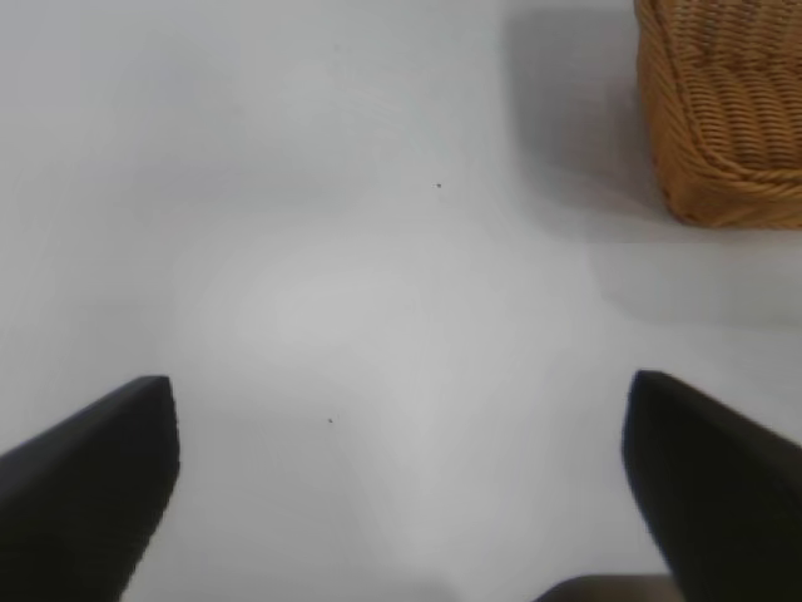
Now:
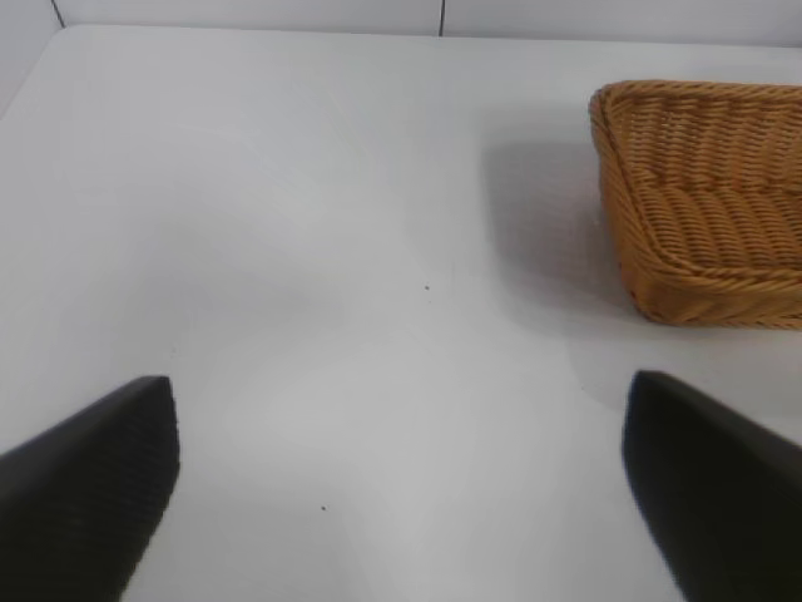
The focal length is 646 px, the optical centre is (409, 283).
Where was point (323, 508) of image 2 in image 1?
[329, 419]
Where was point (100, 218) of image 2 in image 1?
[75, 97]
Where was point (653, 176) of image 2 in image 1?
[698, 52]
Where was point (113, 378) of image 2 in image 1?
[100, 280]
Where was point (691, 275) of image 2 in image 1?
[738, 179]
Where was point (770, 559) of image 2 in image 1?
on the gripper
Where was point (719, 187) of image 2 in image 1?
[772, 66]
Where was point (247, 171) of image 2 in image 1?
[236, 41]
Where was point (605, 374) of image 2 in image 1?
[629, 281]
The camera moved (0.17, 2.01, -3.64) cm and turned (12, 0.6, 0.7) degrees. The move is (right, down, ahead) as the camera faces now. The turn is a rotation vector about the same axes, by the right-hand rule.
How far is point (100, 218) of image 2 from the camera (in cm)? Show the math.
Same point in image 1: (75, 97)
Lens distortion: small
Without the rotation = (75, 97) rotated by (-12, -0.6, -0.7) degrees = (77, 240)
Parallax in x = 77 - 100 = -23 px
Pixels from centre = 77 - 409 = -332 px
Depth = (focal length * move right - pixels from centre * move ahead) / parallax = (646 * 0.17 - (-332) * (-3.64)) / (-23) = (109.82 - 1208.48) / (-23) = -1098.66 / (-23) = 47.8 cm
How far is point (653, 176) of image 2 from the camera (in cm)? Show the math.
Same point in image 1: (698, 52)
Lens distortion: small
Without the rotation = (698, 52) rotated by (-12, -0.6, -0.7) degrees = (674, 193)
Parallax in x = 674 - 653 = 21 px
Pixels from centre = 674 - 409 = 265 px
Depth = (focal length * move right - pixels from centre * move ahead) / parallax = (646 * 0.17 - 265 * (-3.64)) / 21 = (109.82 - (-964.6)) / 21 = 1074.42 / 21 = 51.2 cm
